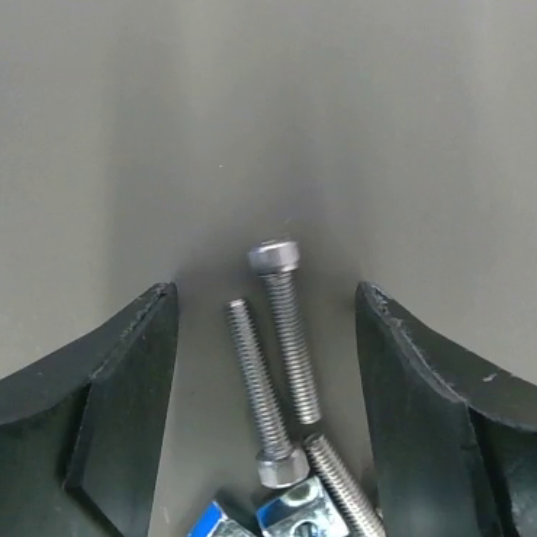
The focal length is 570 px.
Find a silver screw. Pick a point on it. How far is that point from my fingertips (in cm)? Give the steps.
Where the fingertips would meet: pixel (265, 297), depth ~ 14.9 cm
Silver screw: pixel (275, 259), depth ~ 14.9 cm
Forward = object depth - fingertip depth = 14.9 - 14.9 = 0.0 cm
Right of the fingertips ~ 0.3 cm
Down from the fingertips ~ -1.0 cm
Total distance = sqrt(forward**2 + right**2 + down**2) = sqrt(0.0**2 + 0.3**2 + (-1.0)**2) = 1.0 cm
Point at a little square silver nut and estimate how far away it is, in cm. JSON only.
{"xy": [301, 524], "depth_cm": 14.8}
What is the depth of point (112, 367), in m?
0.09
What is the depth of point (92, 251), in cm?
15.3
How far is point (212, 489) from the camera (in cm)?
15.2
